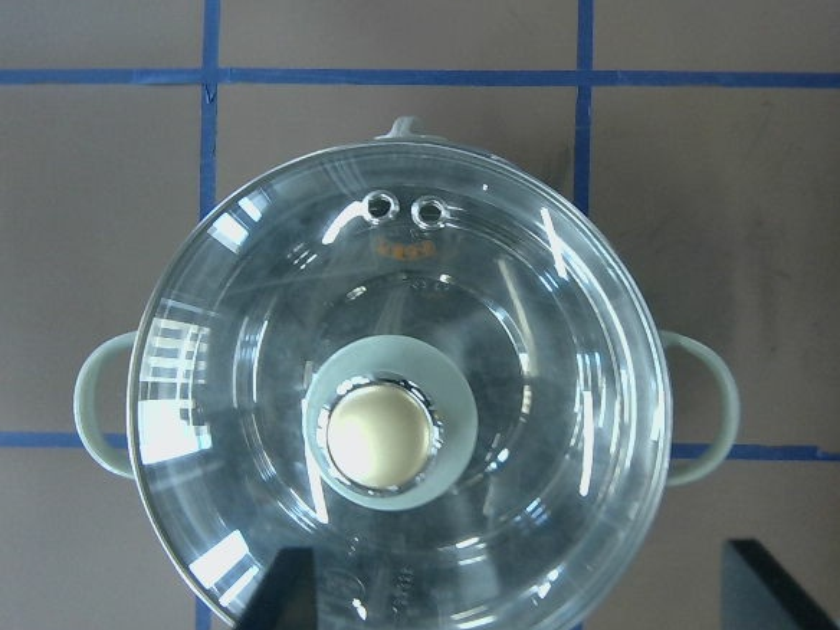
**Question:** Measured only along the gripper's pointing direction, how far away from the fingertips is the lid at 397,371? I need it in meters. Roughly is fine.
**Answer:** About 0.09 meters

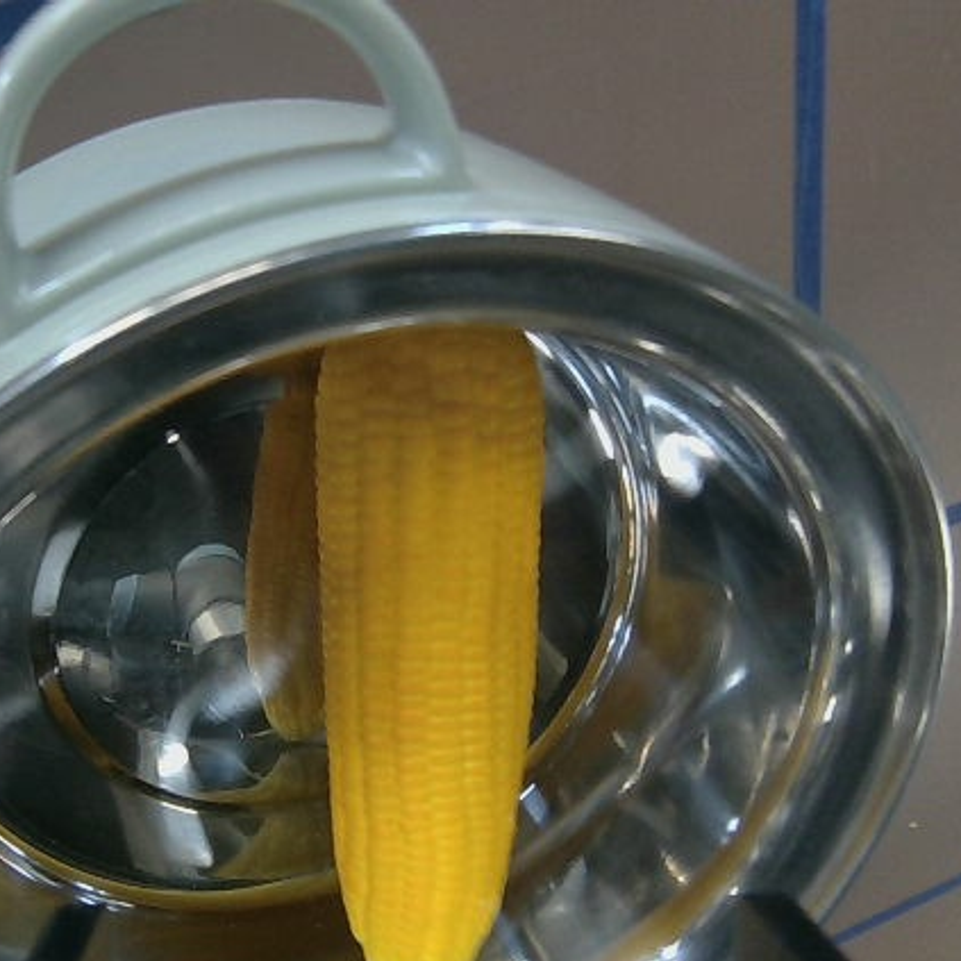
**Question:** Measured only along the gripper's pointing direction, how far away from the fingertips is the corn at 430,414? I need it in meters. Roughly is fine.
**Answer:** About 0.04 meters

